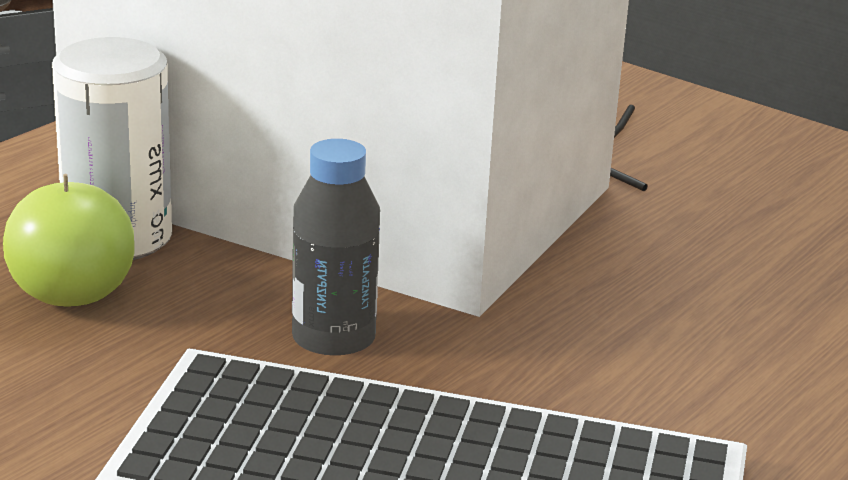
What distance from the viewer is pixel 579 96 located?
1.044 metres

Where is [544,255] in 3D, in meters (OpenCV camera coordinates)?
(0.075, 0.010, 1.055)

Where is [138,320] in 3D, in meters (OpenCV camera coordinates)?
(-0.162, 0.046, 0.965)

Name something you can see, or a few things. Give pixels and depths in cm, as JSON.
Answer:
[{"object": "can", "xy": [118, 129], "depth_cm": 97.9}]

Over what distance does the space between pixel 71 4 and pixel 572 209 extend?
0.338 meters

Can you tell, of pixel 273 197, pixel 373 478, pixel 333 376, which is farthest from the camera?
pixel 273 197

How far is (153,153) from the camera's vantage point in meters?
1.000

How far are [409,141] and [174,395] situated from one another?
202 millimetres

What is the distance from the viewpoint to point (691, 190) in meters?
1.146

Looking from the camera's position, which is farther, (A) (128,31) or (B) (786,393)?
(A) (128,31)

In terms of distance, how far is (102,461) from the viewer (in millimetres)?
845

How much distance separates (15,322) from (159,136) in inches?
5.43

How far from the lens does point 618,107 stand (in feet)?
4.148

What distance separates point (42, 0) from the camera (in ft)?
8.742

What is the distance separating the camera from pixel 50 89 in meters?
2.529

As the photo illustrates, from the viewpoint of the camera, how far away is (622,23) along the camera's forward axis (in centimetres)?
108.2

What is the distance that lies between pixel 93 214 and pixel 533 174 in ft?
0.846

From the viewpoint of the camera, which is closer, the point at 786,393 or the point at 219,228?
the point at 786,393
